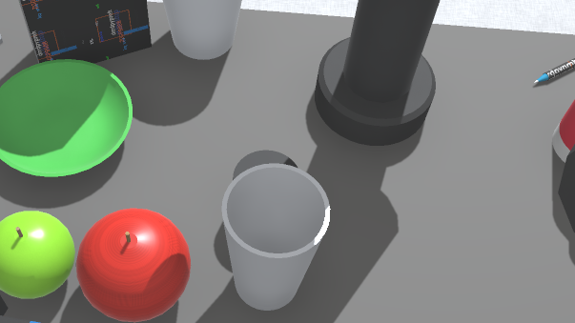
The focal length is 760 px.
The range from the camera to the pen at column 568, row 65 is sixty-seven centimetres.
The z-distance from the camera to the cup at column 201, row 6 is fifty-eight centimetres.
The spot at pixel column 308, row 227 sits fifty centimetres from the camera.
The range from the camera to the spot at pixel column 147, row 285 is forty-seven centimetres.
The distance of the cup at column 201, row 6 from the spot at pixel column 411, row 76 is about seventeen centimetres.
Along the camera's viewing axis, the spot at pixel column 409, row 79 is fifty-eight centimetres out.
